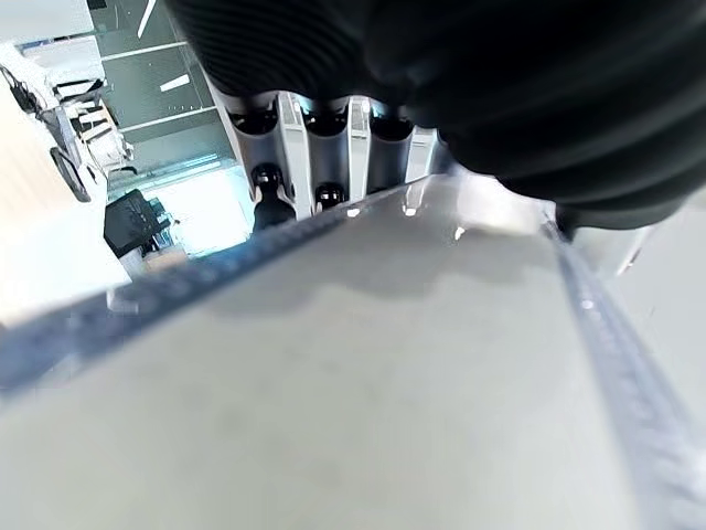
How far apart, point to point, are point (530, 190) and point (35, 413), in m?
approx 0.091 m

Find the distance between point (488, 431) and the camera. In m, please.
Maybe 0.053 m.

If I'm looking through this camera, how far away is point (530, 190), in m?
It's 0.064 m away.

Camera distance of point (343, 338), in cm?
The depth is 6.5 cm.

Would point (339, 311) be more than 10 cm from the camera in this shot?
no

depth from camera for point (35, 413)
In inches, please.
The depth is 2.1 in.

